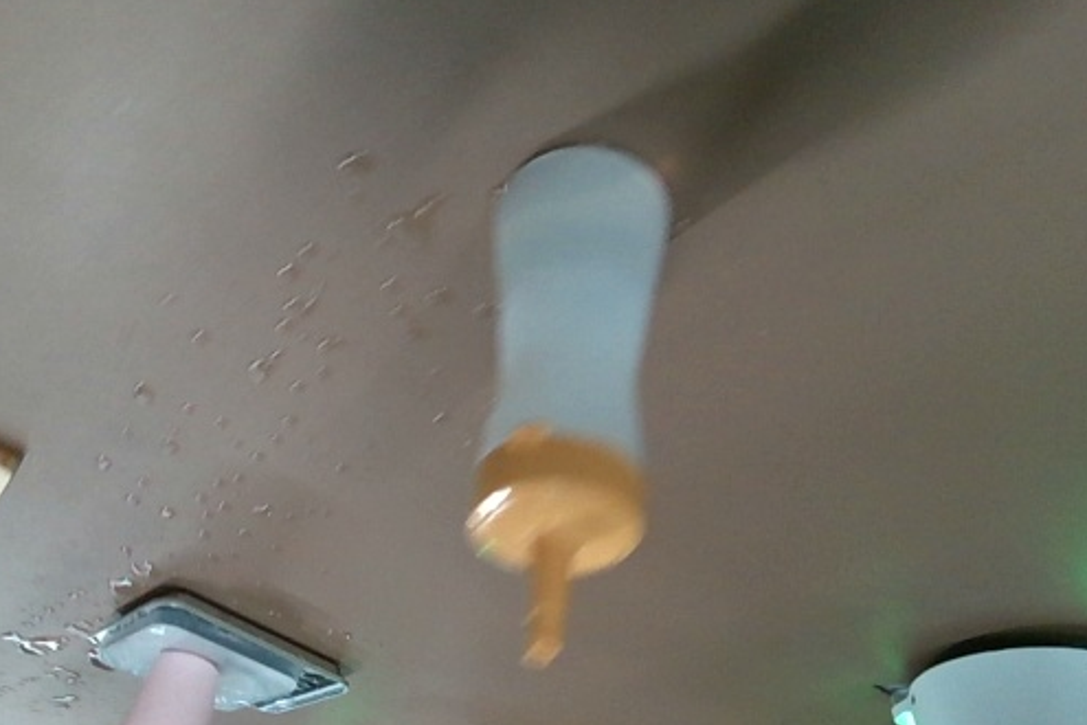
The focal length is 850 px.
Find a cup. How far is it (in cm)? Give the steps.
Location: (172, 712)
Opposite edges: (135, 705), (211, 719)
Span in pixels = sqrt((211 - 135)**2 + (719 - 705)**2) = 77 px
Actual span ~ 6.2 cm
Depth = focal length * actual span / span in pixels = 850 * 6.2 / 77 = 68.4 cm
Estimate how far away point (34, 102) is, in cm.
35.3
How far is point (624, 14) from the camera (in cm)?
28.9
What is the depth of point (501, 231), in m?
0.35
